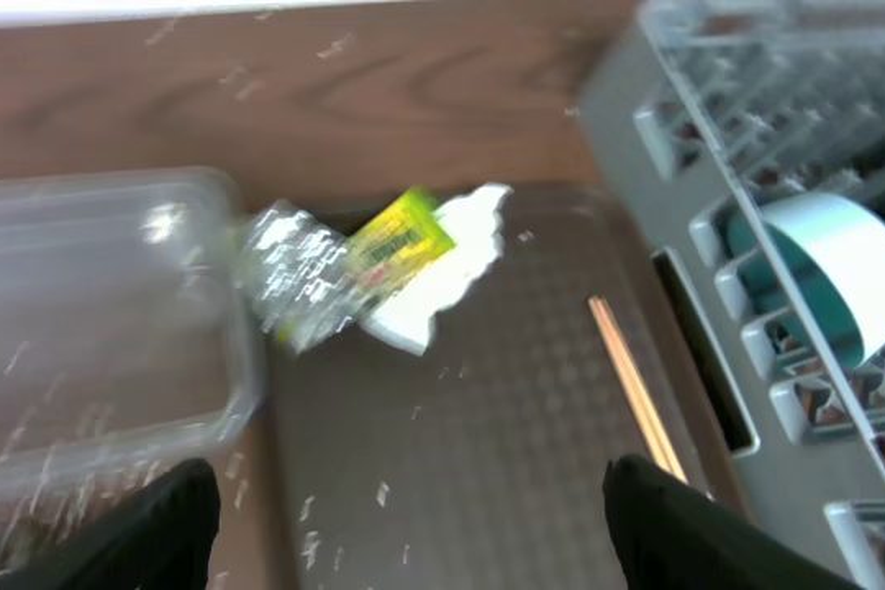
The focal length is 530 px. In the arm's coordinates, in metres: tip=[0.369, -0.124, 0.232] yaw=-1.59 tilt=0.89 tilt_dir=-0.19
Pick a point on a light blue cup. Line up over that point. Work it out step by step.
Light blue cup: at (848, 259)
Where the gripper would land: (327, 516)
Gap right in the image ≈ 0.272 m
Gap up in the image ≈ 0.131 m
Image right, in the arm's axes = (cos(yaw), sin(yaw)) = (cos(-1.59), sin(-1.59)) = (-0.019, -1.000)
Image up, in the arm's axes = (-sin(yaw), cos(yaw)) = (1.000, -0.019)
Move = gap right · image right + gap up · image up = 0.272 · (-0.019, -1.000) + 0.131 · (1.000, -0.019) = (0.126, -0.274) m
Target = tip + move = (0.369, -0.124) + (0.126, -0.274) = (0.495, -0.398) m
Length of the move = √(0.126² + (-0.274)²) = 0.302 m
Lined up already (within 0.02 m)? 0.302 ≥ 0.02, so no
